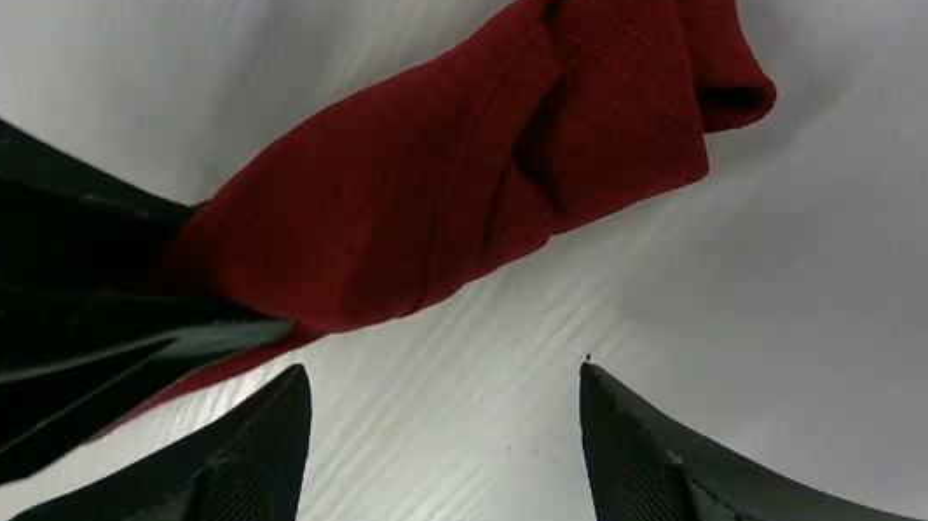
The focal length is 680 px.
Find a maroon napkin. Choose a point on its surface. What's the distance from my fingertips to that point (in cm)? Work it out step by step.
Where the fingertips would meet: pixel (443, 365), depth ≈ 14.9 cm
Maroon napkin: pixel (573, 112), depth ≈ 13.0 cm
Forward = object depth - fingertip depth = 13.0 - 14.9 = -1.9 cm
Right of the fingertips ≈ 2.5 cm
Down from the fingertips ≈ -5.1 cm
Distance = sqrt(forward^2 + right^2 + down^2) = sqrt((-1.9)^2 + 2.5^2 + (-5.1)^2) = 6.0 cm
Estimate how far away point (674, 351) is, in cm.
16.7
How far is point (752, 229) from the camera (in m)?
0.150
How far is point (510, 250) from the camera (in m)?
0.149
